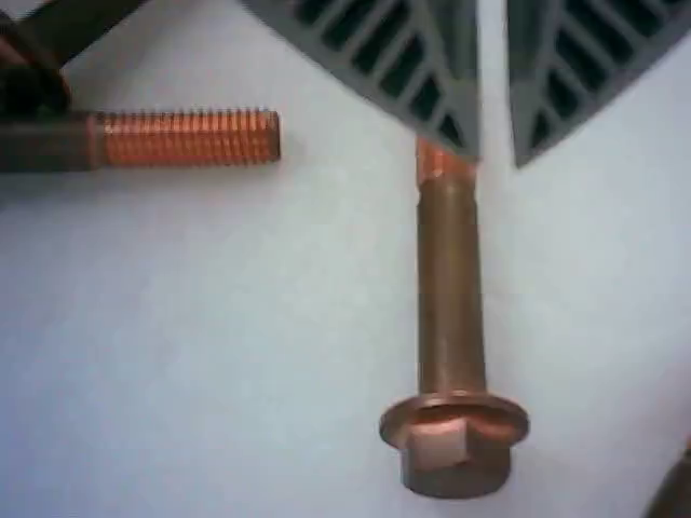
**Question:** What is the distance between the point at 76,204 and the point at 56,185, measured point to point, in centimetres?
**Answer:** I'd say 0.8 centimetres.

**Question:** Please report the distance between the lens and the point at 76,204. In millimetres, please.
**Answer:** Somewhere near 160 millimetres.

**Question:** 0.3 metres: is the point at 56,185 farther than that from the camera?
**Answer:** No.

